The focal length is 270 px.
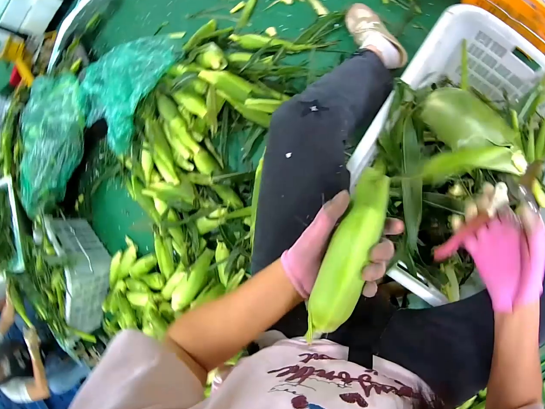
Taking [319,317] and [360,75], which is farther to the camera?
[360,75]

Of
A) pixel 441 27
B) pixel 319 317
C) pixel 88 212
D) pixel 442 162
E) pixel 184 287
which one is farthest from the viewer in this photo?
pixel 88 212

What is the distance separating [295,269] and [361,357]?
0.143 m

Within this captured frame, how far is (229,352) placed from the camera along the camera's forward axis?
304 mm

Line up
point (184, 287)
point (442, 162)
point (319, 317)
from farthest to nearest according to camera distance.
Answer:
point (184, 287) → point (442, 162) → point (319, 317)

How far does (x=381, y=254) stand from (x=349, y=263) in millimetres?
37

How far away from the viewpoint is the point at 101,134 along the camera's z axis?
3.352 ft

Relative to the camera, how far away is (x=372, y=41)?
22.31 inches

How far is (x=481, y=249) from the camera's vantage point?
0.252m

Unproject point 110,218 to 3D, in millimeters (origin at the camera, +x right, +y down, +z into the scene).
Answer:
(-733, 57, 1026)

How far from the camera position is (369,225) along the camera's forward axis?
0.270 meters

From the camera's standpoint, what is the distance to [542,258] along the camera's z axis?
6.67 inches

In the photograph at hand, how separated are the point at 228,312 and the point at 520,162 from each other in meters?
0.439

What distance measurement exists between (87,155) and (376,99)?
1300 millimetres

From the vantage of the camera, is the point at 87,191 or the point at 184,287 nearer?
the point at 184,287

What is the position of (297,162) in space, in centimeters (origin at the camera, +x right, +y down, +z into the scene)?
(3.5, -6.0, 37.1)

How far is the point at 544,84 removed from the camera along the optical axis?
12.78 inches

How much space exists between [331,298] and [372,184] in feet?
0.438

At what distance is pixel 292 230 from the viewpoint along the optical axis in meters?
0.373

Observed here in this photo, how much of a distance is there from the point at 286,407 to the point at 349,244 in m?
0.175

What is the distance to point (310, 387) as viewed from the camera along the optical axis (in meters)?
0.184

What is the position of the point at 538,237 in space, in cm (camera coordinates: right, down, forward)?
(28.0, 3.6, 17.2)
